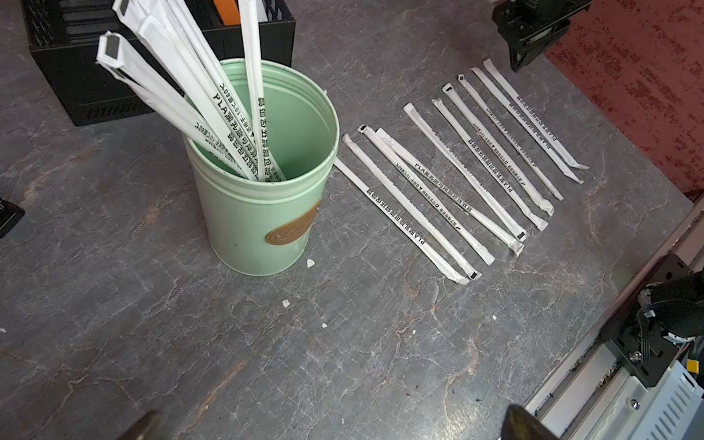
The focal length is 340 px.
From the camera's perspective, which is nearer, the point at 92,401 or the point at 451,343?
the point at 92,401

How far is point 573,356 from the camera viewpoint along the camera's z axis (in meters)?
0.397

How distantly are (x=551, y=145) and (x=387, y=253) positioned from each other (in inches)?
13.82

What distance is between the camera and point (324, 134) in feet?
0.859

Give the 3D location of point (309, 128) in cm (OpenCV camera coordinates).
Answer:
(-3.5, -6.9, 27.5)

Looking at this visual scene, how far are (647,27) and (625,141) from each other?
0.573 ft

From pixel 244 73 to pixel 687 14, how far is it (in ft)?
2.295

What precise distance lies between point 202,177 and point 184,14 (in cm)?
9.2

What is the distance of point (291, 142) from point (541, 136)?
0.443 metres

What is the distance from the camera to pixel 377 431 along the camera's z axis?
0.304 meters

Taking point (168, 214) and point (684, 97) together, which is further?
point (684, 97)

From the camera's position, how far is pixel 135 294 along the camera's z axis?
299 millimetres

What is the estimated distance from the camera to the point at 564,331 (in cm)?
40.7

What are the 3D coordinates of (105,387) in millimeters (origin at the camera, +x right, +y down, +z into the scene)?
(-204, 130, 262)

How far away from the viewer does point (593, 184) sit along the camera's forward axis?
21.25 inches

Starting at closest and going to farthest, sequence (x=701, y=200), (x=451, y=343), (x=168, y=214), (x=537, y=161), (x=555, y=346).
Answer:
(x=168, y=214) → (x=451, y=343) → (x=555, y=346) → (x=537, y=161) → (x=701, y=200)

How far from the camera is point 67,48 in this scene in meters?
0.293

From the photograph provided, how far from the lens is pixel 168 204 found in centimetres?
34.6

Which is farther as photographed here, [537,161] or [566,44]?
[566,44]

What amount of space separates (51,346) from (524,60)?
25.10 inches

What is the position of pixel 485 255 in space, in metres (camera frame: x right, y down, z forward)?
(0.163, 0.042, 0.424)

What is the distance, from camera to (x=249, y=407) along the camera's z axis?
0.285m

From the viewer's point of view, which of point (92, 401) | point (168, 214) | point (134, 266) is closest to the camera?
point (92, 401)
